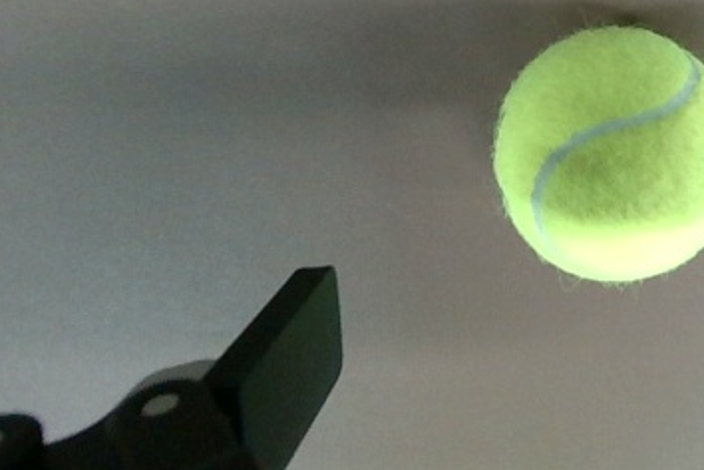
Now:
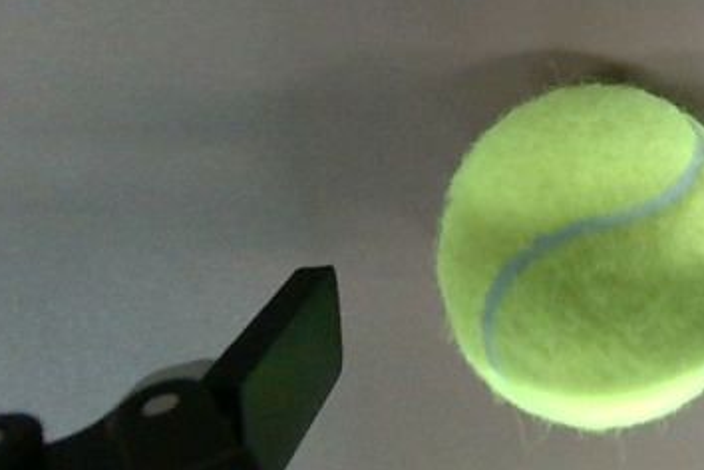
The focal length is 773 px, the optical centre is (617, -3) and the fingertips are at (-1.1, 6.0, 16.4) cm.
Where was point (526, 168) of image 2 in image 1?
[563, 86]
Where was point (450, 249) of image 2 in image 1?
[505, 148]
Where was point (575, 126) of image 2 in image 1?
[599, 55]
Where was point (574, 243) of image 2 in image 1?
[600, 138]
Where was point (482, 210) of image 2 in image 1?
[530, 117]
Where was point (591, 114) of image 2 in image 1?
[611, 47]
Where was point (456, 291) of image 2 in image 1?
[510, 178]
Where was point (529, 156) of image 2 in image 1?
[565, 77]
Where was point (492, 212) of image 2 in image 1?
[538, 118]
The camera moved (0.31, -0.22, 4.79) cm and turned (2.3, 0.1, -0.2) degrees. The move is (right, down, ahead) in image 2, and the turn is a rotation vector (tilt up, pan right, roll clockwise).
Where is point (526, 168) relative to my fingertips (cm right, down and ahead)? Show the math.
Same point in image 1: (563, 86)
Lens distortion: small
Corrected for the turn = (563, 86) rotated by (-2.3, -0.1, 0.2) degrees = (561, 117)
Parallax in y = 117 - 168 = -51 px
Pixels from centre = 117 - (-3) = 120 px
Depth = (focal length × move down - pixels from centre × move ahead) / parallax = (773 × (-0.22) - 120 × 4.79) / (-51) = (-170.06 - 574.8) / (-51) = -744.86 / (-51) = 14.6 cm
Right of the camera = (x - centre x) × depth / focal length = (526 - 617) × 14.6 / 773 = -1.7 cm
Down from the camera = (y - centre y) × depth / focal length = (168 - (-3)) × 14.6 / 773 = 3.2 cm
From the fingertips = (right, down, depth) - fingertips = (-1.7, 3.2, 14.6) - (-1.1, 6.0, 16.4) = (-0.6, -2.8, -1.8) cm
Between the fingers? no
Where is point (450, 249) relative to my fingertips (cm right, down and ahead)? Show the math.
Same point in image 1: (505, 148)
Lens distortion: small
Corrected for the turn = (505, 148) rotated by (-2.3, -0.1, 0.2) degrees = (502, 180)
Parallax in y = 180 - 249 = -69 px
Pixels from centre = 180 - (-3) = 183 px
Depth = (focal length × move down - pixels from centre × move ahead) / parallax = (773 × (-0.22) - 183 × 4.79) / (-69) = (-170.06 - 876.57) / (-69) = -1046.63 / (-69) = 15.2 cm
Right of the camera = (x - centre x) × depth / focal length = (450 - 617) × 15.2 / 773 = -3.3 cm
Down from the camera = (y - centre y) × depth / focal length = (249 - (-3)) × 15.2 / 773 = 5.0 cm
From the fingertips = (right, down, depth) - fingertips = (-3.3, 5.0, 15.2) - (-1.1, 6.0, 16.4) = (-2.2, -1.0, -1.2) cm
Between the fingers? maybe
